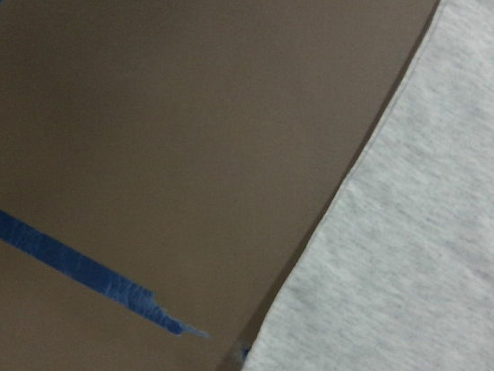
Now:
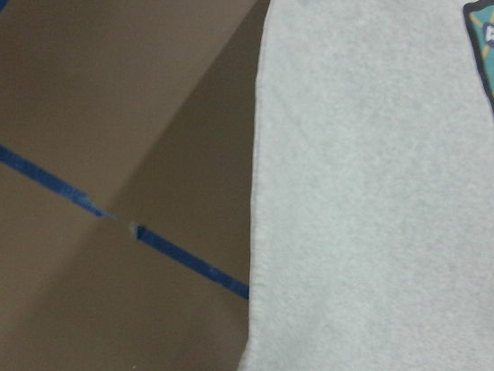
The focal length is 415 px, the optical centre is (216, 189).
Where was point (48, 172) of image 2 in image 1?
[83, 253]
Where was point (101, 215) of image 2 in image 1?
[180, 330]
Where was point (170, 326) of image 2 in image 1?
out of view
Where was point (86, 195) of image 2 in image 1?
[151, 293]
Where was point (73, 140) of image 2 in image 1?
[126, 193]
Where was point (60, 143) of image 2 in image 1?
[103, 200]
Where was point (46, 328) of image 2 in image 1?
out of view
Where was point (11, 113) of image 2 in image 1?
[19, 153]
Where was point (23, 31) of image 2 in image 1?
[40, 16]
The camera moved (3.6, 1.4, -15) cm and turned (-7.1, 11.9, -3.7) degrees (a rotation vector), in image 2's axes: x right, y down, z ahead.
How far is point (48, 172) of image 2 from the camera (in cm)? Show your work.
In image 1: (83, 253)
Lens distortion: small
Without the rotation = (83, 253) rotated by (7.1, -11.9, 3.7) degrees = (-21, 192)
Disparity in x = -21 - 48 = -69 px
Pixels from centre = -21 - 216 = -237 px
Depth = (focal length × move right - pixels from centre × move ahead) / disparity = (415 × 3.6 - (-237) × (-15)) / (-69) = (1494 - 3555) / (-69) = -2061 / (-69) = 29.9 cm
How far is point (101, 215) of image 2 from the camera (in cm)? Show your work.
In image 1: (180, 330)
Lens distortion: small
Without the rotation = (180, 330) rotated by (7.1, -11.9, 3.7) degrees = (85, 274)
Disparity in y = 274 - 215 = 59 px
Pixels from centre = 274 - 189 = 85 px
Depth = (focal length × move down - pixels from centre × move ahead) / disparity = (415 × 1.4 - 85 × (-15)) / 59 = (581 - (-1275)) / 59 = 1856 / 59 = 31.5 cm
